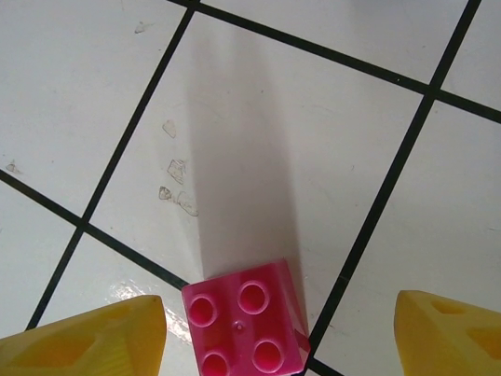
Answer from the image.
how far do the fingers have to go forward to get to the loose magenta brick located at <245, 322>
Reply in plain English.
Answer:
1.0 centimetres or so.
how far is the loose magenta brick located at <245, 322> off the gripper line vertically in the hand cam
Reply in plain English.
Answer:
Move 1.5 centimetres down.
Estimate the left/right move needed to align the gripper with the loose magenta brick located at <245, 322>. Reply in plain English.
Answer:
Just about 0.9 centimetres left.
